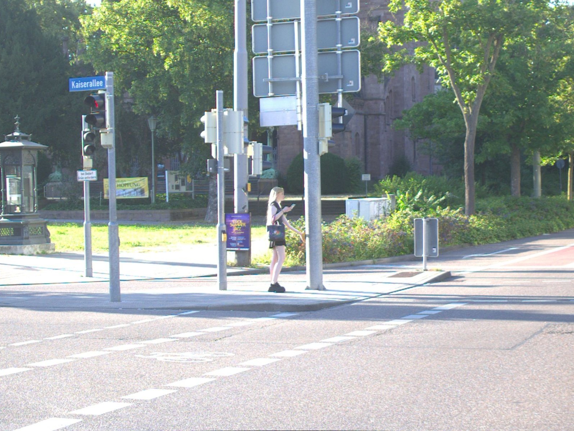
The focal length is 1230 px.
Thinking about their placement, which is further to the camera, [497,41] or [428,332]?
[497,41]

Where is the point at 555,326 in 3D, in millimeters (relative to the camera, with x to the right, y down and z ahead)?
(3215, 1313, 14712)

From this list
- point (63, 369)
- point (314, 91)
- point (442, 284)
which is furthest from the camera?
point (442, 284)

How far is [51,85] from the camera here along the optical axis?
64.4 m

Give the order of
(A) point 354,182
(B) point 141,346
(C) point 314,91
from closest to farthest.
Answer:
(B) point 141,346 < (C) point 314,91 < (A) point 354,182

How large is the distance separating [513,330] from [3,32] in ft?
179

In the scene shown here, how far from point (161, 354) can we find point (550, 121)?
1532 inches

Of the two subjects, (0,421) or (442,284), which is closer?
(0,421)

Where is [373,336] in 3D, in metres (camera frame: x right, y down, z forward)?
(0.98, 1.35, 13.88)

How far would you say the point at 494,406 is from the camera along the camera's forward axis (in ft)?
29.3

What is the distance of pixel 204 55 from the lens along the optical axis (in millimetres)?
51423

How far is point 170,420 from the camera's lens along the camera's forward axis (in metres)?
8.47

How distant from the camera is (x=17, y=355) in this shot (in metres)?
12.3

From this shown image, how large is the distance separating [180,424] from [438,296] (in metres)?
11.9

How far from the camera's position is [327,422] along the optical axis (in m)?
8.33

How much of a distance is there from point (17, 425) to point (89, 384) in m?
1.77

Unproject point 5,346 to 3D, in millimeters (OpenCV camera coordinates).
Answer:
(-2959, 1367, 12905)

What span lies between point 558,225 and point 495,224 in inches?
249

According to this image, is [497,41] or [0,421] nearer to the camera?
[0,421]

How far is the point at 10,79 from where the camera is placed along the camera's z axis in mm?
62602

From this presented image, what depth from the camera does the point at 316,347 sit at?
42.2ft

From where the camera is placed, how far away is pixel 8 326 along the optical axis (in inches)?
615

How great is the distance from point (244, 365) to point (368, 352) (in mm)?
1530
